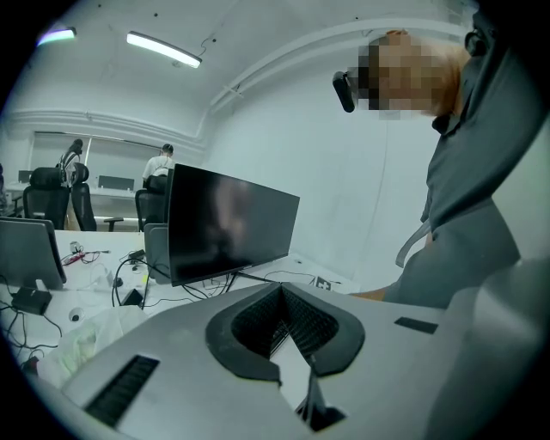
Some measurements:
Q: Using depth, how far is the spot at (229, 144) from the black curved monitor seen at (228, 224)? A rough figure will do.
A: About 6 ft
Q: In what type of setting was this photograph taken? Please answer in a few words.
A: An indoor office or workspace
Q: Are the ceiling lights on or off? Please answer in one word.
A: On
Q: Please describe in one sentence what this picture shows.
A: A wide-angle view over a grey device with black parts shows a cluttered white desk with monitors and cables, a person in dark clothing leaning in on the right, and another person in the background.
